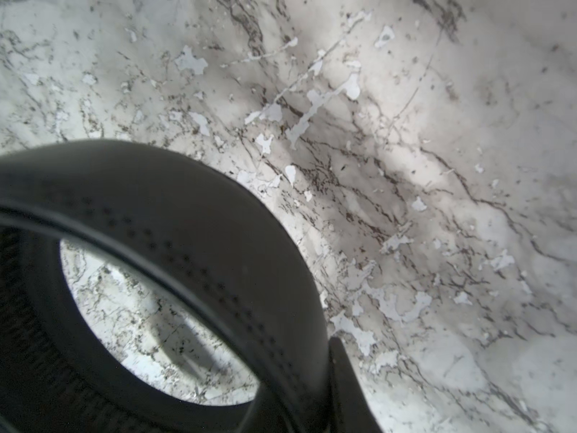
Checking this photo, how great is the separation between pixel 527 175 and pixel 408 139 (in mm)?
58

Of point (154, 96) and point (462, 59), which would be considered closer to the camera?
point (462, 59)

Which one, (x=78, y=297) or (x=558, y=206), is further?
(x=78, y=297)

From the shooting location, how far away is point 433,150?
0.113m

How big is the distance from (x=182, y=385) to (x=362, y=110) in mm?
177

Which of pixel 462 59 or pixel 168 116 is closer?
pixel 462 59

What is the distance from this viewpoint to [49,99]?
139mm

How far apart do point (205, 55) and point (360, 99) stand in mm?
80

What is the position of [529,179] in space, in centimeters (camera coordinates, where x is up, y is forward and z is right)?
(1.6, 10.8, 11.4)

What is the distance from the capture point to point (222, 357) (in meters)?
0.144

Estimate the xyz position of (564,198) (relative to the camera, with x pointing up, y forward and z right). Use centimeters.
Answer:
(0.8, 10.6, 13.0)

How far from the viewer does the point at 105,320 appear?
0.498ft

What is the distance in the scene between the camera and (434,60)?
0.108 metres

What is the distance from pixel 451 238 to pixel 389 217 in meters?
0.032

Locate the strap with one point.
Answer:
(179, 225)

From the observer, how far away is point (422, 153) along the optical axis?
113mm

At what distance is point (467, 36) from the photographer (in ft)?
0.343

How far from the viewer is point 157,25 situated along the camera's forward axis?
0.125 m
